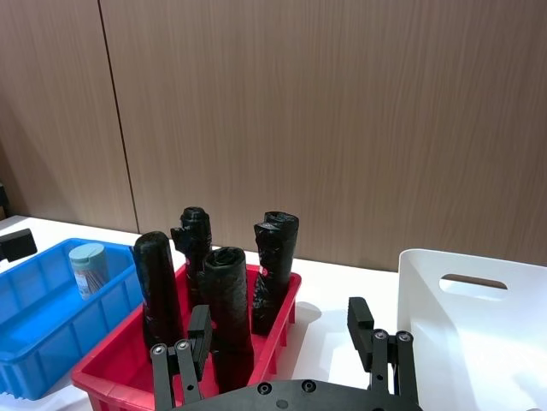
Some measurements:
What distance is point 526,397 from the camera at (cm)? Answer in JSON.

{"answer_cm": 36.6}

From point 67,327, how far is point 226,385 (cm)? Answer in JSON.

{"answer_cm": 20.1}

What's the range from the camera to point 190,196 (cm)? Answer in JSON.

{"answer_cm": 68.5}

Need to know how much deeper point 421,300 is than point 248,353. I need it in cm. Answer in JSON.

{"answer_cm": 9.5}

